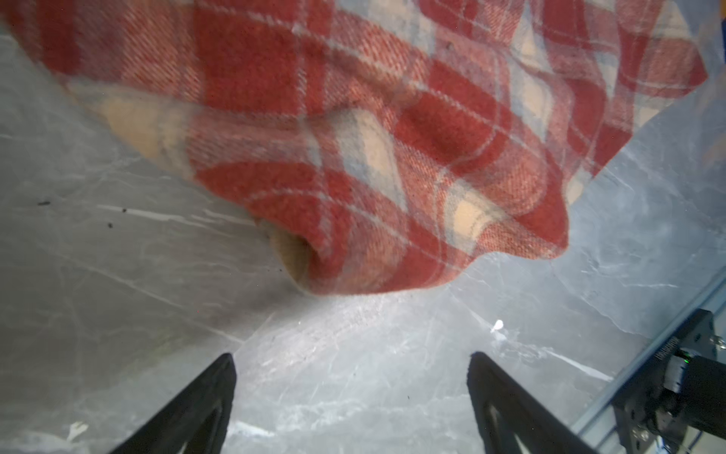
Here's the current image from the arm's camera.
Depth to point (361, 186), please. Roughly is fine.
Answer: 4 inches
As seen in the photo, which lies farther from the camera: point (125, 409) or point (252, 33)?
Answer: point (125, 409)
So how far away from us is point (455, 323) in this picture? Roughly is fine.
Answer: 7 inches
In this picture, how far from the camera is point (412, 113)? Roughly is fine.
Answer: 4 inches
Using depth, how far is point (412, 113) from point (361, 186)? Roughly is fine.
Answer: 2 inches
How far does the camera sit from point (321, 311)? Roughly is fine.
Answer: 6 inches
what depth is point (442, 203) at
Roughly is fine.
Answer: 5 inches
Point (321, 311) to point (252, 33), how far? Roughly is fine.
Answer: 5 inches
